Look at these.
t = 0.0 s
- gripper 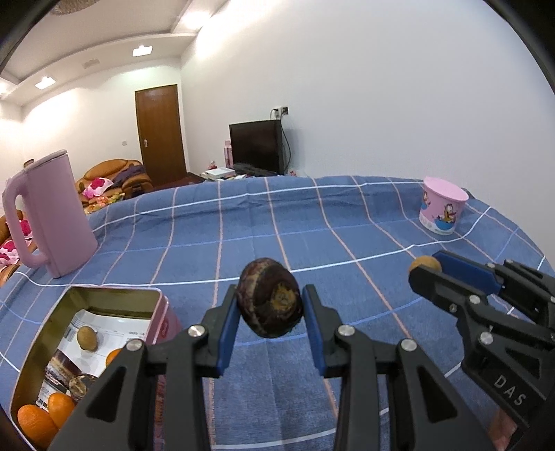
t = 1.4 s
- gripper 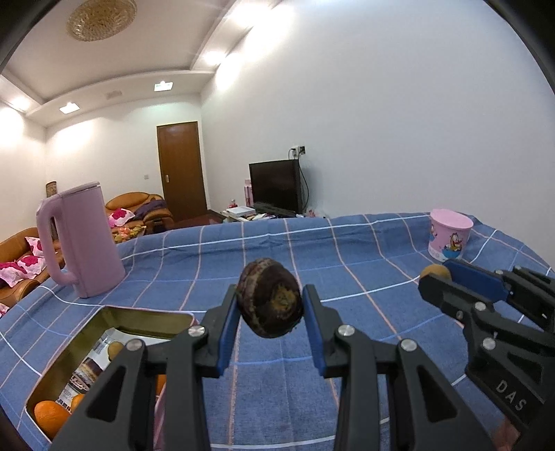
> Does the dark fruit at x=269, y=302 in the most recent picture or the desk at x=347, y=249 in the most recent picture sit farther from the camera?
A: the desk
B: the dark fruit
A
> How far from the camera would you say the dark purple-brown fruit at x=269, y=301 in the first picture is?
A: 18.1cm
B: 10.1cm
B
